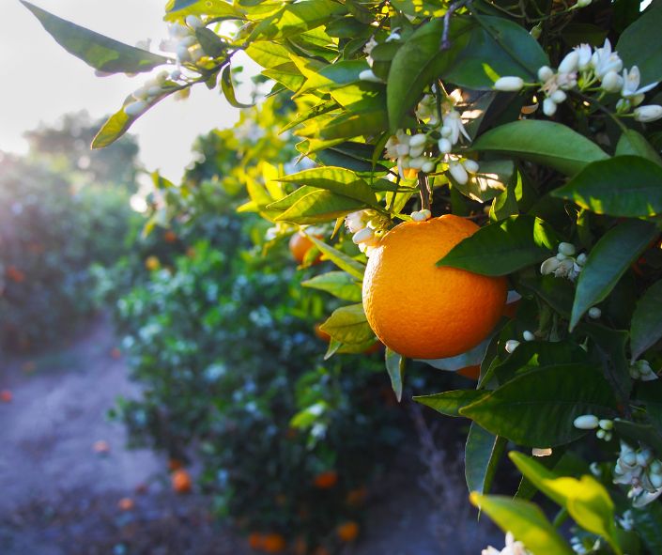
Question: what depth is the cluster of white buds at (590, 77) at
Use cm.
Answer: Roughly 51.4 cm.

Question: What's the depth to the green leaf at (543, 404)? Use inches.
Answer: The green leaf at (543, 404) sits about 20.3 in away.

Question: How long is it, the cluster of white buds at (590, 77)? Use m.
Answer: It's about 0.078 m long.

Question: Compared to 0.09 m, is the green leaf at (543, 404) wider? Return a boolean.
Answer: false

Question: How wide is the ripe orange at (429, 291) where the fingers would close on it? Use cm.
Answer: 7.8 cm wide.

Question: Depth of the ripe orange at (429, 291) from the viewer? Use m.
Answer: It's 0.543 m away.

